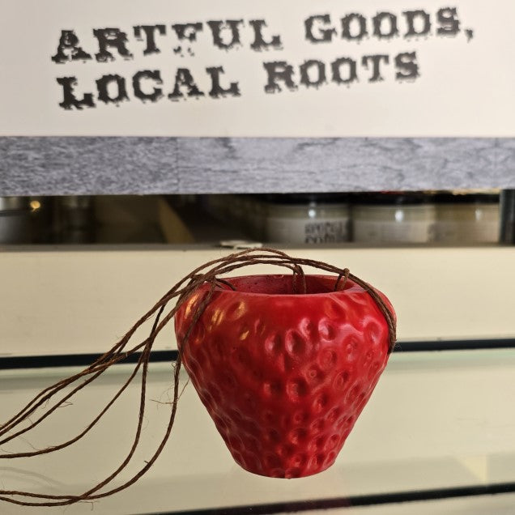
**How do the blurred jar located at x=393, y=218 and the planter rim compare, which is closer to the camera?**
planter rim

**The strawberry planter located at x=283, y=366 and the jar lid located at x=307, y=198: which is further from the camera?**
jar lid

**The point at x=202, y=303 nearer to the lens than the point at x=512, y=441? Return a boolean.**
True

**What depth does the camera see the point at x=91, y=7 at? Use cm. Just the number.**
77.8

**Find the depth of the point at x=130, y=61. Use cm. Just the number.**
78.8

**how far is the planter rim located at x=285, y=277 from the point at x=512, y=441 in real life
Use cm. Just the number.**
16.1

